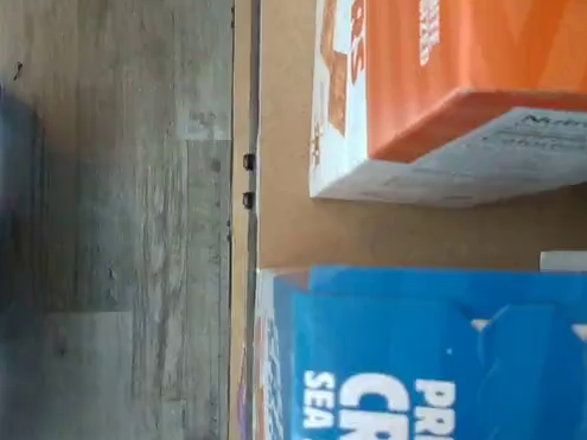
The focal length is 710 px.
> What's the distance from my viewpoint to the point at column 209, row 386?
Options: 37.1 cm | 61.5 cm | 101.9 cm | 22.4 cm
101.9 cm
> Would the point at column 214, row 121 be more than 50 cm from the camera in this shot?
Options: No | Yes
Yes
> Range to the point at column 129, row 148?
Options: 102.3 cm | 150.3 cm | 69.6 cm
102.3 cm
> Work out how far the point at column 151, row 48 is from the camera's viewpoint.
Options: 224.3 cm | 103.4 cm | 47.7 cm
103.4 cm
> Camera-to-point at column 541, row 26 range?
Options: 24.7 cm | 11.7 cm | 5.5 cm | 52.3 cm
11.7 cm
